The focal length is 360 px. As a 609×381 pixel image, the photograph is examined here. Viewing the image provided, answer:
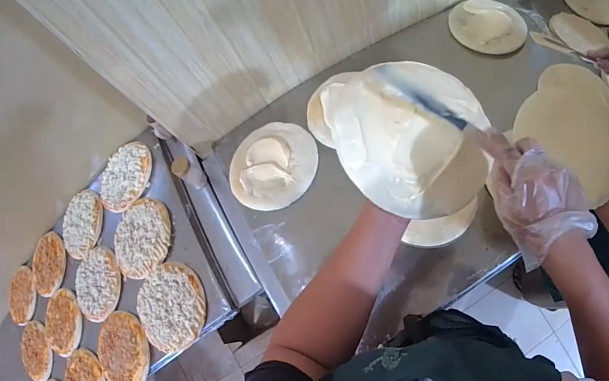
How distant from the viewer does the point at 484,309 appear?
3.923 ft

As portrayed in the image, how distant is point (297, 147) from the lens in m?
0.768

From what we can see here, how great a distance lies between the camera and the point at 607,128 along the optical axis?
0.426 meters

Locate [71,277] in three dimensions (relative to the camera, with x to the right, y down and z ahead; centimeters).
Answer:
(-69.4, 21.4, 87.0)

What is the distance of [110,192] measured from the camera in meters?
0.901

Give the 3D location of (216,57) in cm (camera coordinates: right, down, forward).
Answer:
(-18.1, -26.5, 66.9)

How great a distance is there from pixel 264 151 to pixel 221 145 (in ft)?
0.450

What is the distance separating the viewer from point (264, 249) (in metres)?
0.732

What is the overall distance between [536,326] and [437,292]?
60.5 centimetres

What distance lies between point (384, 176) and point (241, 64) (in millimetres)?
487

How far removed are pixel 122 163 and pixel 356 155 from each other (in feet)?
2.544

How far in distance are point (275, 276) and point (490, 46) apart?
71.6 cm

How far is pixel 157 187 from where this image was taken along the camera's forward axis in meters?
0.863

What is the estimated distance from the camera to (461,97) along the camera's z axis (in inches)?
15.88

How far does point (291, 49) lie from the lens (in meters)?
0.753

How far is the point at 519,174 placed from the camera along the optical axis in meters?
0.284

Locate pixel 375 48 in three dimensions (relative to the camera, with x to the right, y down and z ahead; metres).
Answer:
(0.163, -0.362, 0.848)
